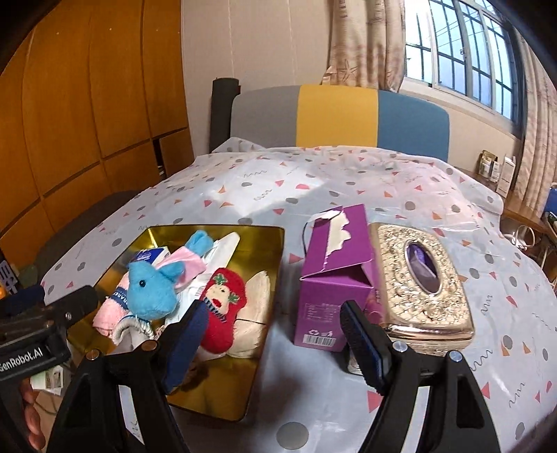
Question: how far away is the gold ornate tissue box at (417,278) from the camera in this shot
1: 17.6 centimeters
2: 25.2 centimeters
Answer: 1

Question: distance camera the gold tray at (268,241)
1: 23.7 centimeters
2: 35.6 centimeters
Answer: 2

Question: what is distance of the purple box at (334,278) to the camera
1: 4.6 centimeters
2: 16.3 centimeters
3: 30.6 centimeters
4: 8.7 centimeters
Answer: 2

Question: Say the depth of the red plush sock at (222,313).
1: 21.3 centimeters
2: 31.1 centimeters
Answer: 1

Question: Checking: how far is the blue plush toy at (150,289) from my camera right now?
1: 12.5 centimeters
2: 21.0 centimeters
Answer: 2

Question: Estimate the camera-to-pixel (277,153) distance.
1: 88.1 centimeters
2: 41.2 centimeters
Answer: 1

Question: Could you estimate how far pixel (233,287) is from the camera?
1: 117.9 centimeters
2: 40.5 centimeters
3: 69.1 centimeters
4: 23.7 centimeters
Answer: 4

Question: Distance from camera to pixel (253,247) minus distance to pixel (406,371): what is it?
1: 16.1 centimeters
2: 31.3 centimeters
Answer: 2

